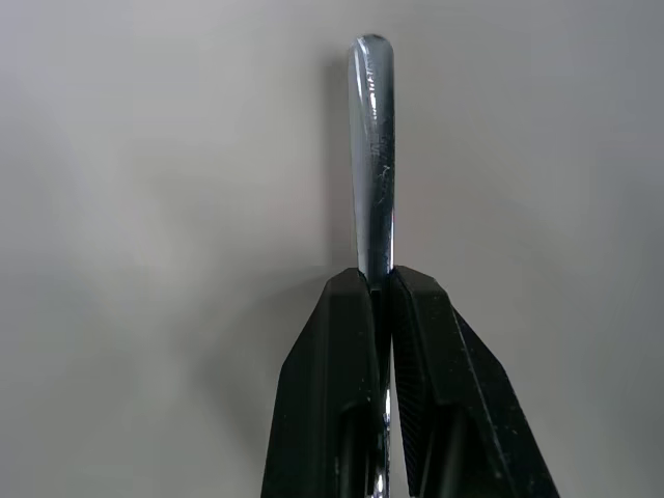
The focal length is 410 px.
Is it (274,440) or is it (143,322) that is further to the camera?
(143,322)

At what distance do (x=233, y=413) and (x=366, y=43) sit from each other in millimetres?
91

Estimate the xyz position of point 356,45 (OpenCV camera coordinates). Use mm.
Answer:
(6, -48, 94)

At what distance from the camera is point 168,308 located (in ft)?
0.325

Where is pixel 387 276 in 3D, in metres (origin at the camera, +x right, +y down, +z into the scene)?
(0.013, 0.006, 0.096)

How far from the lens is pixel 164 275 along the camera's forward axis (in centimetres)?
10.0

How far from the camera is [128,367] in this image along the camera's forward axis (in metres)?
0.096

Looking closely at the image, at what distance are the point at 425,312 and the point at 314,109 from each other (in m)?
0.066

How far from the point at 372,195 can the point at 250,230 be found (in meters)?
0.032

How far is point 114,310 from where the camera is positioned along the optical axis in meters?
0.098

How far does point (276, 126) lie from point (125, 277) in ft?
0.179

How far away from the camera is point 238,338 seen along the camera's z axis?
0.100 meters

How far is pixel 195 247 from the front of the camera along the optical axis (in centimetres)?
10.2

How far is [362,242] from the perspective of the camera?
99 mm

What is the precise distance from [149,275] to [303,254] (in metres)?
0.038

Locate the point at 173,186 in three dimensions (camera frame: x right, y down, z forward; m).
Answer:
(-0.040, -0.017, 0.104)

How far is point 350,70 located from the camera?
3.76 inches

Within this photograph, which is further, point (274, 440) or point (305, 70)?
point (305, 70)

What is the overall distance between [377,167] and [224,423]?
70 millimetres

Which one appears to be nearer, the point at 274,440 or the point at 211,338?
the point at 274,440

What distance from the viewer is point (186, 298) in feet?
0.328
